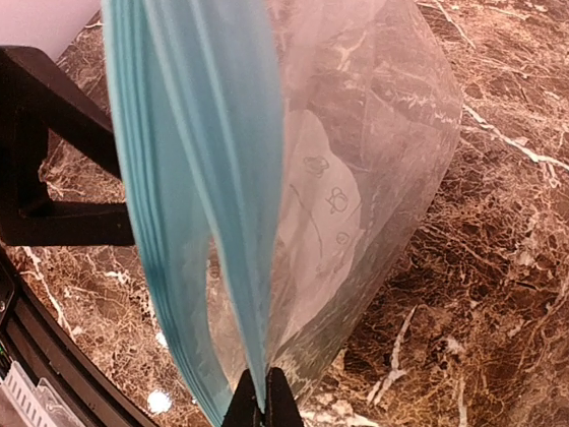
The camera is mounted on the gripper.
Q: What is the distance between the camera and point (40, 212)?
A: 104 millimeters
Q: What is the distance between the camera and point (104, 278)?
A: 287 millimeters
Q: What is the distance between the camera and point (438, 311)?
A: 214 millimeters
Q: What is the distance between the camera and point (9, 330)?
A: 299 millimeters
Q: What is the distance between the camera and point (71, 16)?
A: 463 millimeters
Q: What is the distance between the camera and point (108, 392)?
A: 248 millimeters
